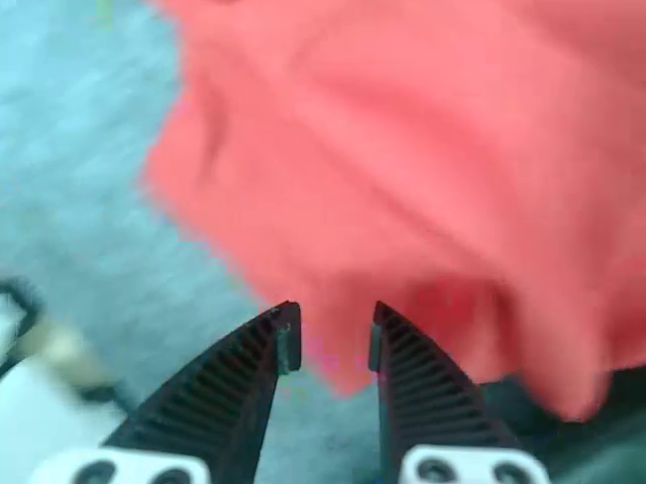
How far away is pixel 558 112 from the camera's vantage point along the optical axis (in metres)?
0.132

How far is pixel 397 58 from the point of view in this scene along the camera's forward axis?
0.125m

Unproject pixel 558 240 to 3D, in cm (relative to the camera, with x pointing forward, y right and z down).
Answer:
(14.7, 7.6, 0.1)

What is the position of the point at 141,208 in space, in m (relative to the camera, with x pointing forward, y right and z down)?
(0.141, -0.054, -0.009)

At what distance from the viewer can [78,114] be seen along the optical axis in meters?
0.128

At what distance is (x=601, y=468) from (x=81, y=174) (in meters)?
0.176

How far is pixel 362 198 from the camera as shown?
0.464ft

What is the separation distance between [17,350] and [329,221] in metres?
0.120

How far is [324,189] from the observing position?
0.140 metres

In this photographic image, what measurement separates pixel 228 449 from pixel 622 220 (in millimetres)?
136

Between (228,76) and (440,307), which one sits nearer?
(228,76)

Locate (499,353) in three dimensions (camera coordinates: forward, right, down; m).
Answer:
(0.153, 0.060, 0.038)

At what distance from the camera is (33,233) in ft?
0.470

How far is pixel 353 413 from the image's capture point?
17.9cm

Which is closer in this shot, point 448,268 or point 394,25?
point 394,25

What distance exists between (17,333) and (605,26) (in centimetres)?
20.5

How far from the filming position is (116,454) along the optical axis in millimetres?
73

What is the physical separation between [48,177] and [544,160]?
0.147m

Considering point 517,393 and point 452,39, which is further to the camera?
point 517,393

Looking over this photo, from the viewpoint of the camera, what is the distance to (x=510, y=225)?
14.4cm

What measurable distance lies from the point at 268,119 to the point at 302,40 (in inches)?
0.89
